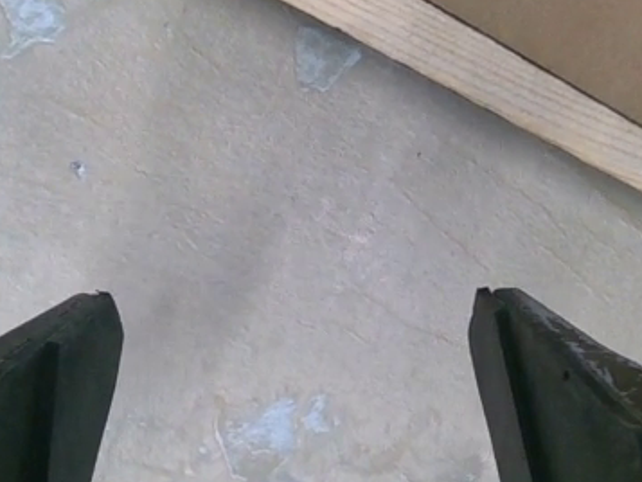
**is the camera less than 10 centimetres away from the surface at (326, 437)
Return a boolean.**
False

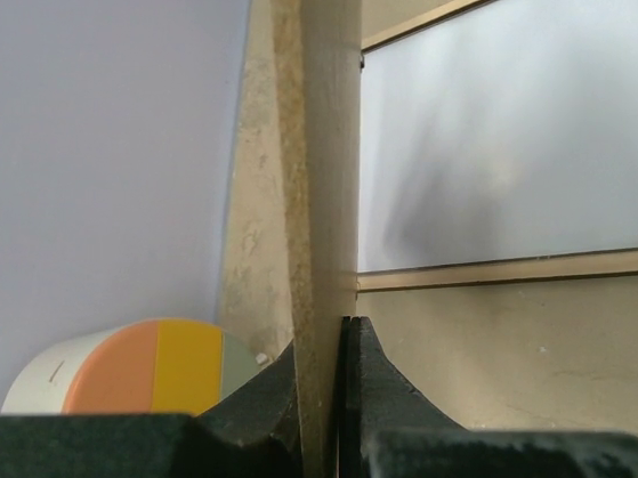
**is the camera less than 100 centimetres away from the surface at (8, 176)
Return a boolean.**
True

